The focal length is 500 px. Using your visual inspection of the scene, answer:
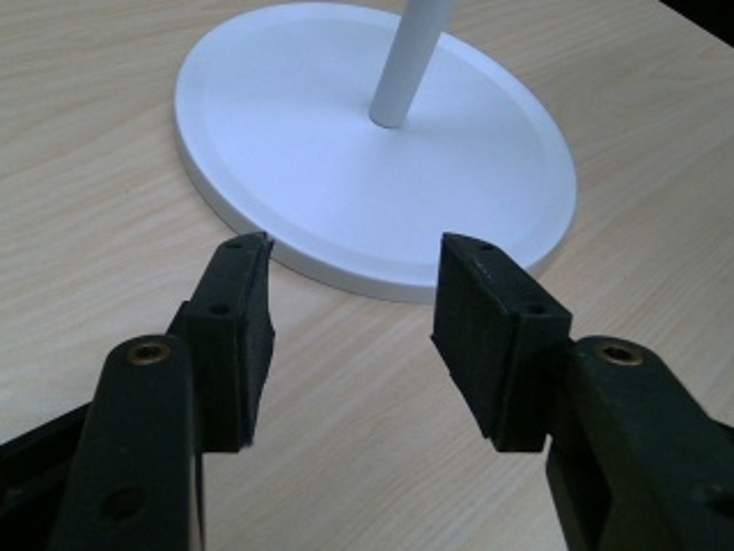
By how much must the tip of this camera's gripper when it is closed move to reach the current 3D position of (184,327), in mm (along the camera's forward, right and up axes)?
(-38, -28, -1)

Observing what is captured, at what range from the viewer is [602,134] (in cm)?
32.6

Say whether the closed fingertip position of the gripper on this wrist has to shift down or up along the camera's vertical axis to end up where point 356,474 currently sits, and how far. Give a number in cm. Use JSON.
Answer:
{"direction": "down", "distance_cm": 5.8}

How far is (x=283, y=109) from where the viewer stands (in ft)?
0.789

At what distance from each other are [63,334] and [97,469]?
0.132 meters

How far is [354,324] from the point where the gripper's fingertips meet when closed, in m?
0.083

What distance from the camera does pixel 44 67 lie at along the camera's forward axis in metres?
0.228

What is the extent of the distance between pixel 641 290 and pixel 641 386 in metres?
0.207

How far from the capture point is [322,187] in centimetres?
21.8

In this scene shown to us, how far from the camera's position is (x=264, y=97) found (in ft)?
0.792

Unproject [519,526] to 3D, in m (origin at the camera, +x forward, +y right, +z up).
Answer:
(0.171, 0.050, -0.084)

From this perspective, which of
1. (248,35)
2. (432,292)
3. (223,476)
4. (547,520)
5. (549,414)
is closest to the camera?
(549,414)

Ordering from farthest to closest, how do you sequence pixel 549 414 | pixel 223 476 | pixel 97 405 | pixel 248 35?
pixel 248 35, pixel 223 476, pixel 549 414, pixel 97 405

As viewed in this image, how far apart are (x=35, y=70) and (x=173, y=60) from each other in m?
0.066

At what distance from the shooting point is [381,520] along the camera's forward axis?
6.24 inches

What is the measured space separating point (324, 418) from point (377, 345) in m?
0.037

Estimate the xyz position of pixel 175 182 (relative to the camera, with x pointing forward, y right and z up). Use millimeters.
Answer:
(211, -84, 41)

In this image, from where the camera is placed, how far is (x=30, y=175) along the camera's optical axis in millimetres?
192

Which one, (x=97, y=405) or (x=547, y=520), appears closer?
(x=97, y=405)

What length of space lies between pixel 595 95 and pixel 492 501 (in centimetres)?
29.2

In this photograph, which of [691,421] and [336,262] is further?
[336,262]

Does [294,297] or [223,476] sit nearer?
[223,476]

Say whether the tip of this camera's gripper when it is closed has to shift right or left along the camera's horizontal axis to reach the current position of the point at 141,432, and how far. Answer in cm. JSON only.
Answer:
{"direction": "left", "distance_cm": 2.6}

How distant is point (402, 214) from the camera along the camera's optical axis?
223mm

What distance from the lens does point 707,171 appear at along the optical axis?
1.100ft

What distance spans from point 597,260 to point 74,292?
0.773ft

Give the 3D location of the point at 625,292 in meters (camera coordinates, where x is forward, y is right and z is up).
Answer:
(0.250, 0.123, -0.008)
